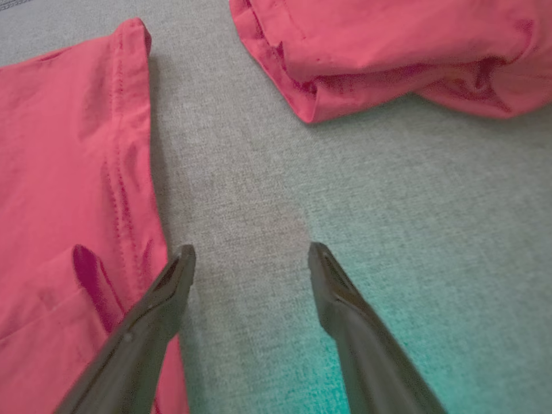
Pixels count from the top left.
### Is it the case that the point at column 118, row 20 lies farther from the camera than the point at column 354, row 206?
Yep.

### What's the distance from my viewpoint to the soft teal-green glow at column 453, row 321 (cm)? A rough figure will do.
10 cm.

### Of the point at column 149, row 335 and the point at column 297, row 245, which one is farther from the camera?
The point at column 297, row 245.

